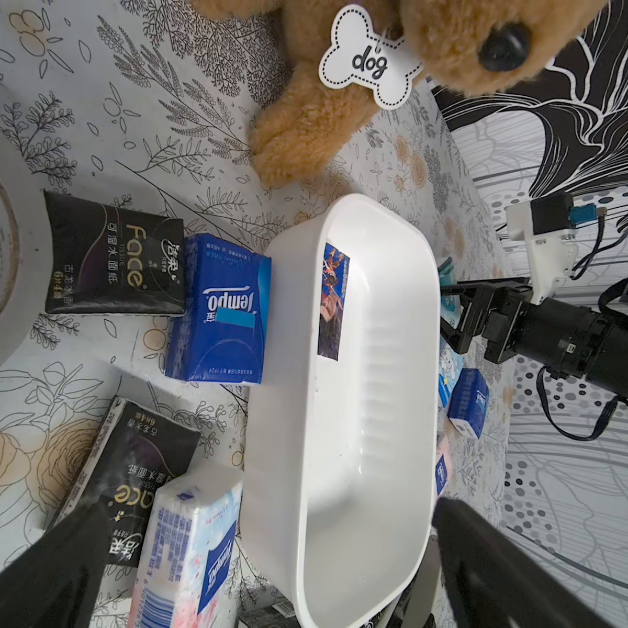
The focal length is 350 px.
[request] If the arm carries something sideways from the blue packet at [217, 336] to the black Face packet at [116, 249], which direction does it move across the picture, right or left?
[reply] left
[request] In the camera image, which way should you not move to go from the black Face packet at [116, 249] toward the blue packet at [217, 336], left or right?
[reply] left
